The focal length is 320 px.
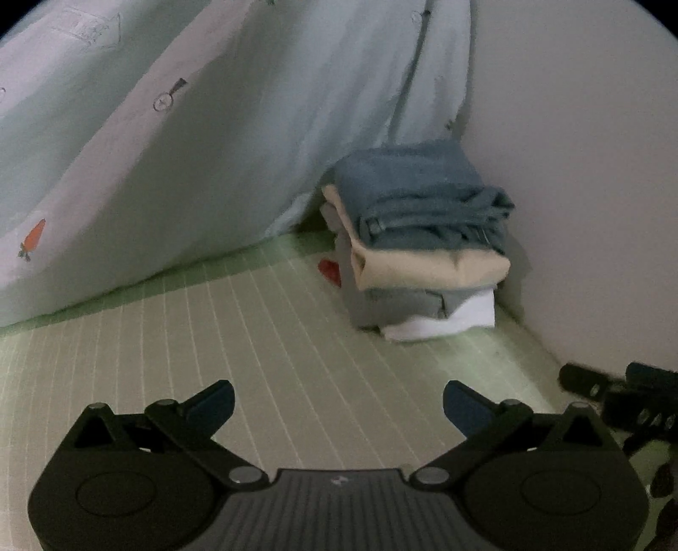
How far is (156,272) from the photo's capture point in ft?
1.58

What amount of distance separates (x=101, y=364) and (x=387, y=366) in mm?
399

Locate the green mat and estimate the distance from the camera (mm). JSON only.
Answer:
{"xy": [262, 339], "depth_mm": 427}

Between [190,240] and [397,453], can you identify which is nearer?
[397,453]

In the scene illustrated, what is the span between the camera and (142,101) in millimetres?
282

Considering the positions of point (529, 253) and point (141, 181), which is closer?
point (141, 181)

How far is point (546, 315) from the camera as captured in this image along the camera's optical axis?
434mm

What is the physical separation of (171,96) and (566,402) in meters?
0.72

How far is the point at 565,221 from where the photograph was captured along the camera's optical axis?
1.240 ft

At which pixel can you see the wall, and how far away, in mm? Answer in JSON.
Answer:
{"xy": [593, 170], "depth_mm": 313}

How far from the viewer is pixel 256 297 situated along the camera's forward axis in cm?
49.2

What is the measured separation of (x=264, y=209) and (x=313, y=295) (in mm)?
191

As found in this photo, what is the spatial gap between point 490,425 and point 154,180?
46.6 centimetres

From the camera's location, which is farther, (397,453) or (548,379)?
(548,379)

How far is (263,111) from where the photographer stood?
0.41 m

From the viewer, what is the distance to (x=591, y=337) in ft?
1.20

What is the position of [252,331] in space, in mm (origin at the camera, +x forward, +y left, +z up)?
(435, 122, -34)

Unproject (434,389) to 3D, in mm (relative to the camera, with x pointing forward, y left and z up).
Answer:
(394, -124, -108)

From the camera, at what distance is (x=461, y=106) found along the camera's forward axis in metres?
0.48
